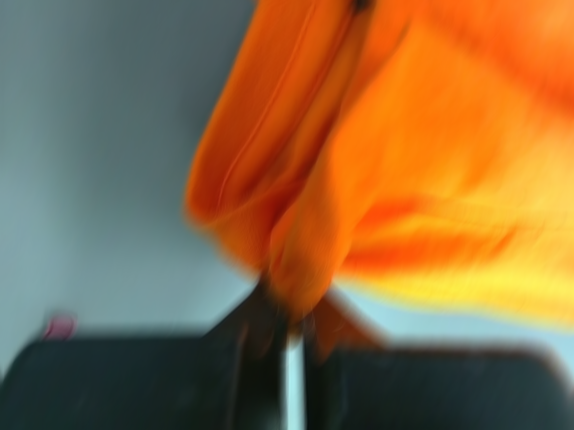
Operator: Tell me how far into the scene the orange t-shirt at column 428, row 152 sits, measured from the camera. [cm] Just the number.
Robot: 10.8
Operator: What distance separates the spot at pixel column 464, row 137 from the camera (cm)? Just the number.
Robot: 10.5
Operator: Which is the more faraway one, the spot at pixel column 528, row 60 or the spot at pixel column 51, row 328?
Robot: spot at pixel column 51, row 328
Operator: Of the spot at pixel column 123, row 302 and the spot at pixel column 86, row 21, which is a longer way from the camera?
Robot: spot at pixel column 123, row 302
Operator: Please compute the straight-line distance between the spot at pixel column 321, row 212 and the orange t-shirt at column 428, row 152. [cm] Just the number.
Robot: 3.7
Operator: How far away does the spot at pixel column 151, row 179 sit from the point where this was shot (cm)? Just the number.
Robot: 12.0
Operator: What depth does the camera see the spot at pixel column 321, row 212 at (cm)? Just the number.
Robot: 10.2
